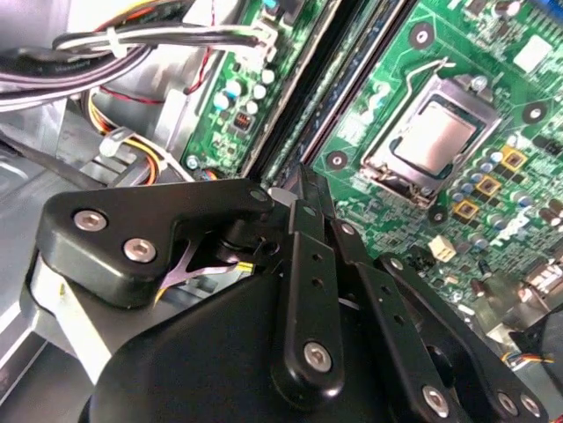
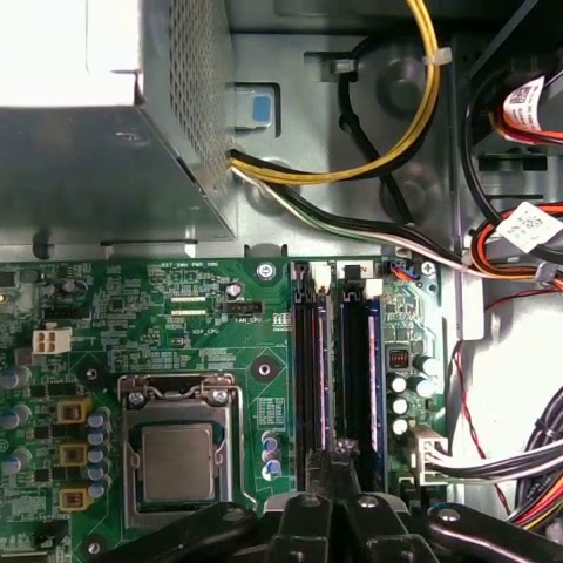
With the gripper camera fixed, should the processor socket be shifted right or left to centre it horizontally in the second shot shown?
right
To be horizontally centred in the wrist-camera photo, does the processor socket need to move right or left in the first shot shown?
left
